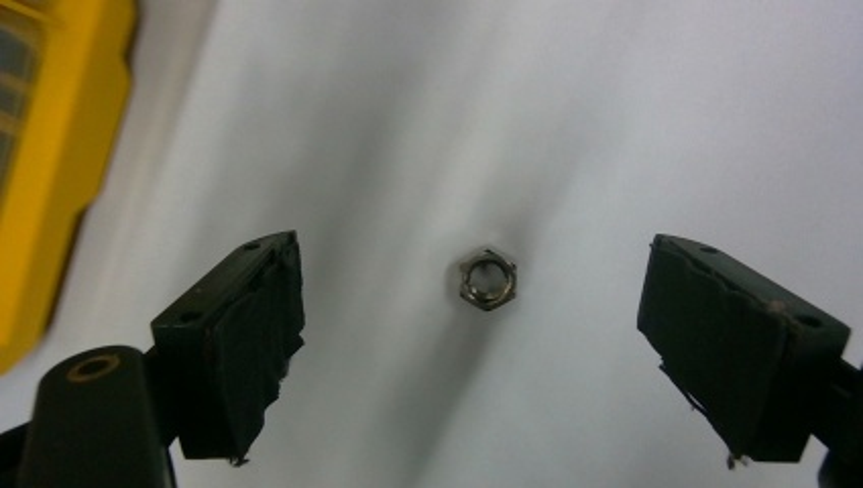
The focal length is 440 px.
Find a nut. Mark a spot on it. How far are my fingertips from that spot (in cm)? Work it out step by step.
Where the fingertips would meet: pixel (469, 273), depth ≈ 11.4 cm
Nut: pixel (487, 295), depth ≈ 16.2 cm
Ahead = object depth - fingertip depth = 16.2 - 11.4 = 4.8 cm
Right of the fingertips ≈ 1.1 cm
Down from the fingertips ≈ 1.1 cm
Total distance = √(ahead² + right² + down²) = √(4.8² + 1.1² + 1.1²) = 5.0 cm
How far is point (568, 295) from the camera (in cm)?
16.7
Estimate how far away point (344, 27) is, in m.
0.17
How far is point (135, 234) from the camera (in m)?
0.18
